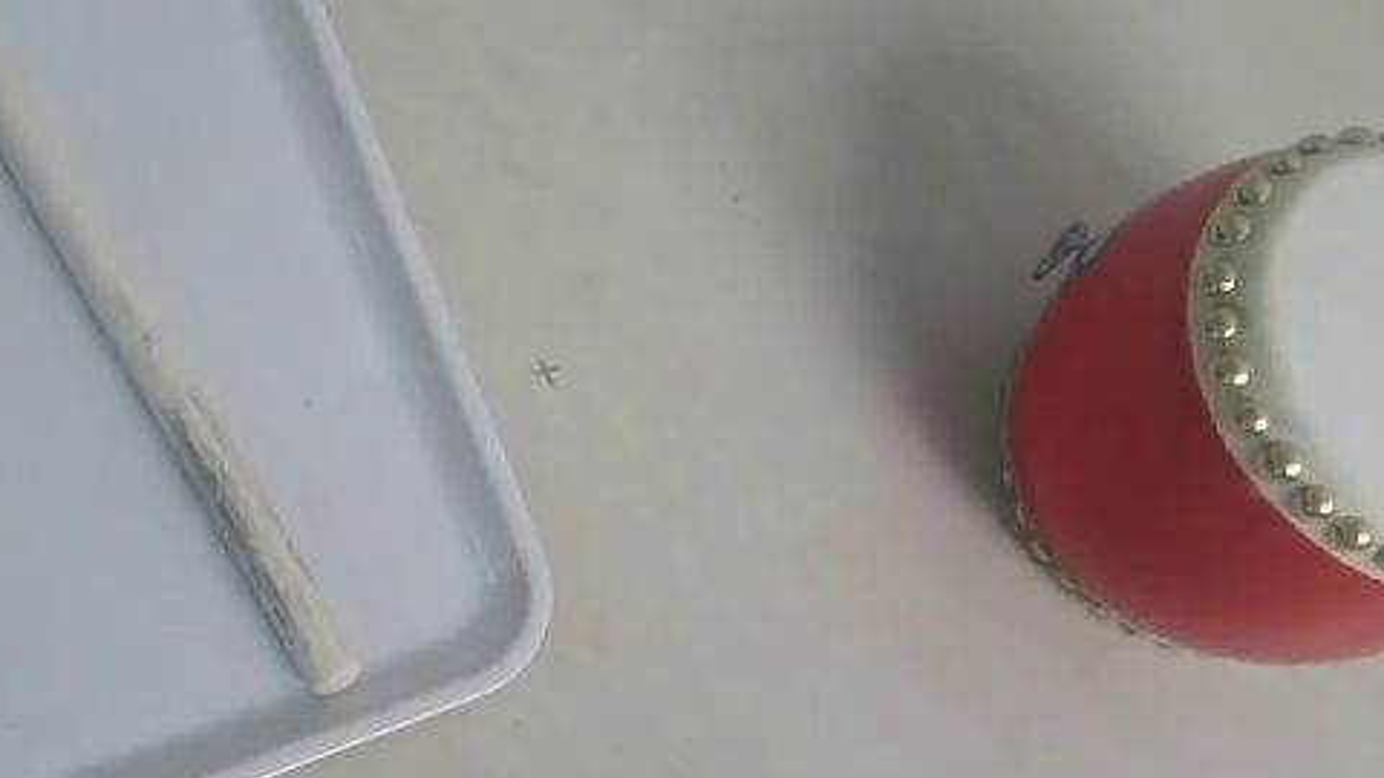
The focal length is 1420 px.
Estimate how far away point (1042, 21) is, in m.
0.488
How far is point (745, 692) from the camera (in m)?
0.403
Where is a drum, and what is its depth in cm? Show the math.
Position in the image: (1232, 413)
Opposite edges: (1229, 165), (1229, 655)
Apparent size = 655 - 165 = 490 px
True size ≈ 13.0 cm
Depth = focal length * true size / apparent size = 1420 * 13.0 / 490 = 37.7 cm
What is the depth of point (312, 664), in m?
0.376
